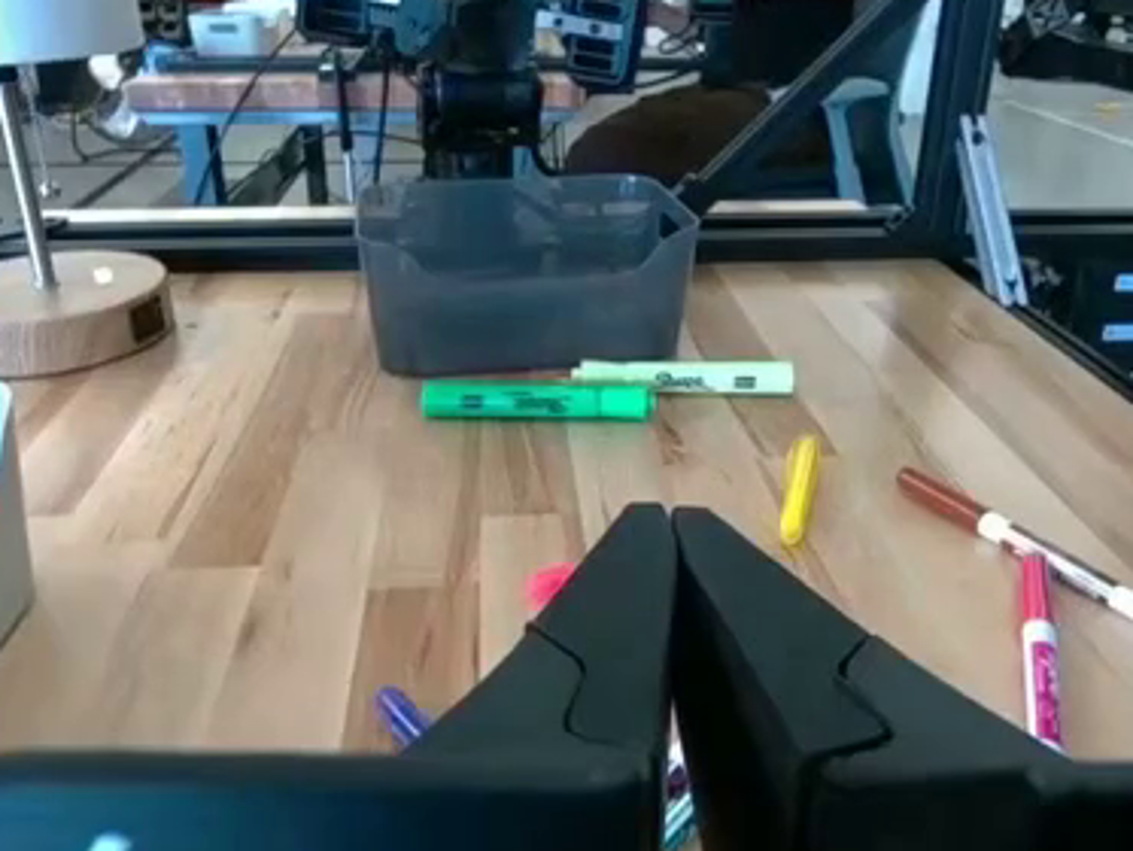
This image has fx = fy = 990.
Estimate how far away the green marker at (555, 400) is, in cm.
51.9
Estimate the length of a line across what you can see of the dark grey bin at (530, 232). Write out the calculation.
True span ≈ 18.0 cm
Edge pixels: (367, 279), (689, 271)
Apparent span = √((689 − 367)² + (279 − 271)²) = 322 px
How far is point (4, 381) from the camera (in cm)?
54.9
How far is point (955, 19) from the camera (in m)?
0.704
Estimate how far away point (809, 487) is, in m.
0.445
